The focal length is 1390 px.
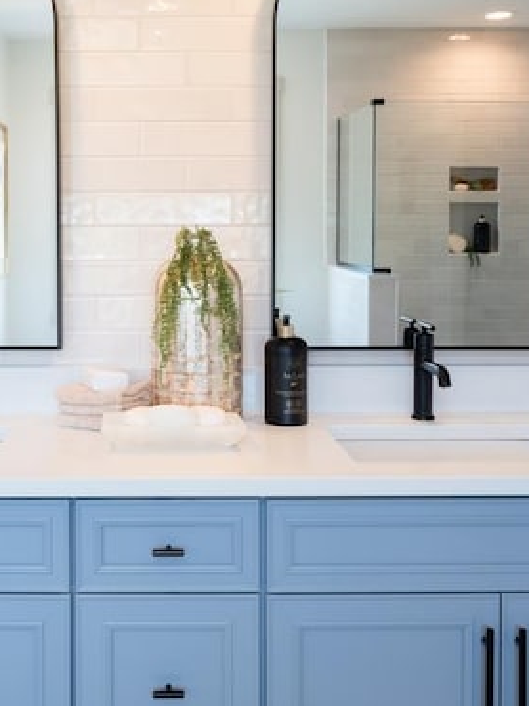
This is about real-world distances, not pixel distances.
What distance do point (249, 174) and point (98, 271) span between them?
39 cm

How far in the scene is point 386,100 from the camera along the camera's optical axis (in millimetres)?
3053

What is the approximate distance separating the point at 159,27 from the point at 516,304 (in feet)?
3.25

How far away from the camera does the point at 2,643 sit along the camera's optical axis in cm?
229

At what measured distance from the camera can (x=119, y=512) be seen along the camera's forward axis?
229 centimetres

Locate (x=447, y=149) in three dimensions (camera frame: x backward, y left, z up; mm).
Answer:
(-3069, -393, 436)

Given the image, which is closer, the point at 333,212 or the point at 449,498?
the point at 449,498

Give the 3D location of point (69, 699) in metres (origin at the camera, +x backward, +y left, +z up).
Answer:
(-2.29, 0.33, -0.58)

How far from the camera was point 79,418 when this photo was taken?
2.86 metres

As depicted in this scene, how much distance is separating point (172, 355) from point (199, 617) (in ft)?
2.44

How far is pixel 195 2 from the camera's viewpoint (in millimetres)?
3073

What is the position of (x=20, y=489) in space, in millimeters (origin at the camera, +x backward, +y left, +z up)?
(-2256, 402, -224)

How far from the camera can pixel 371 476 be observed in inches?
90.2

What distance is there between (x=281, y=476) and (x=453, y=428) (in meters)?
0.77

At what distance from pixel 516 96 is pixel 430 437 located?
0.77m

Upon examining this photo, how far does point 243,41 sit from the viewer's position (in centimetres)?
307

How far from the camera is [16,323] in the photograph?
3047mm

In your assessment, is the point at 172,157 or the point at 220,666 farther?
the point at 172,157

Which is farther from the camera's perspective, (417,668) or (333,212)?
(333,212)

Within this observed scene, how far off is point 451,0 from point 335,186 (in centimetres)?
47

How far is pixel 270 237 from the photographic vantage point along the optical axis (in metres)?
3.09
